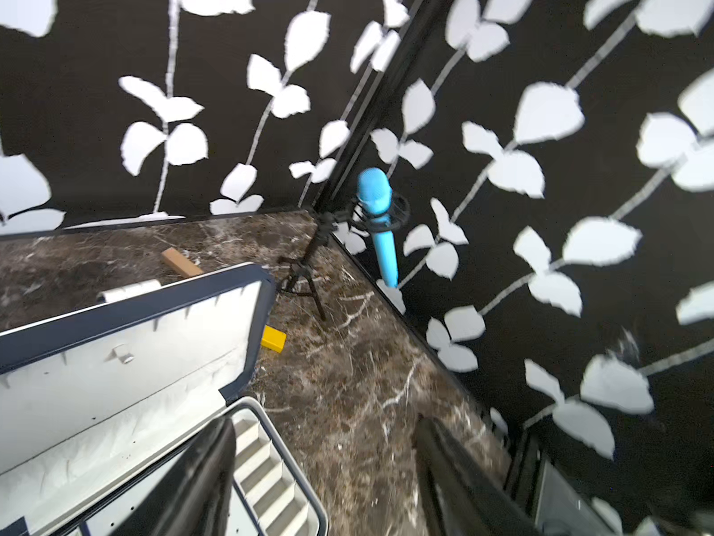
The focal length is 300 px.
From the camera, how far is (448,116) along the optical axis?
2.226 feet

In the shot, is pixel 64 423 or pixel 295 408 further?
pixel 295 408

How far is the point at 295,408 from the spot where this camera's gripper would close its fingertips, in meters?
0.39

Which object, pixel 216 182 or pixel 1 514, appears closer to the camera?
pixel 1 514

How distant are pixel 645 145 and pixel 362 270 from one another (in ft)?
1.92

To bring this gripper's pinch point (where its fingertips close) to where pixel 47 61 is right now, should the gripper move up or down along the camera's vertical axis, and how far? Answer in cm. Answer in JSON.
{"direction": "up", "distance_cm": 27.1}

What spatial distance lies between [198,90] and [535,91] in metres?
0.59

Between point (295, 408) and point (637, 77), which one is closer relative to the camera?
point (295, 408)

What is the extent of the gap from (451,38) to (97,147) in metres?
0.69

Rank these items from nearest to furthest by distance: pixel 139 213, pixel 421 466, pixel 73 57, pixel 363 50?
1. pixel 421 466
2. pixel 73 57
3. pixel 139 213
4. pixel 363 50

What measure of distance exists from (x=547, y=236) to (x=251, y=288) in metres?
0.58

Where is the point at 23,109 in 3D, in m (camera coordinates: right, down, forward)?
(-0.401, -0.178, 0.311)

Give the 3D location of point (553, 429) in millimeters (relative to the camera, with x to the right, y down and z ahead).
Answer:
(397, 309, 675)

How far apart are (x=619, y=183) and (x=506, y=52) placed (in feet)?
0.99

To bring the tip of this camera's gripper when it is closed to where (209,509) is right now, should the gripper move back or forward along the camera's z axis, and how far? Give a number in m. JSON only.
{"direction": "back", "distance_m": 0.019}

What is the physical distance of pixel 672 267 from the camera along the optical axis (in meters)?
0.53

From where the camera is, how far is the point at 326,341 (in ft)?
1.87

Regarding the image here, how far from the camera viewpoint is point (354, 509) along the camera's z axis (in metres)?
0.41

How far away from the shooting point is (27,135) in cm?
32.9

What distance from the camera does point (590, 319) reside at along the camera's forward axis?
0.61m

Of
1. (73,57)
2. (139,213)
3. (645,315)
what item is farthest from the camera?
(645,315)

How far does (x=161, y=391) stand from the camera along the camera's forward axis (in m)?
0.26

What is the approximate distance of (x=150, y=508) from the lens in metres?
0.06

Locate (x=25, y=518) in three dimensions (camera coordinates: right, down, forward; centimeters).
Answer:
(-25.4, 18.0, 20.6)

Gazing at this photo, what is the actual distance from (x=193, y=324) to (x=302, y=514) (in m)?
0.21

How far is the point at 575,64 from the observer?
0.55 m

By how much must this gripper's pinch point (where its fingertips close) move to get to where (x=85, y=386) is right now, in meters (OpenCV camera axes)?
(-0.185, 0.032, 0.101)
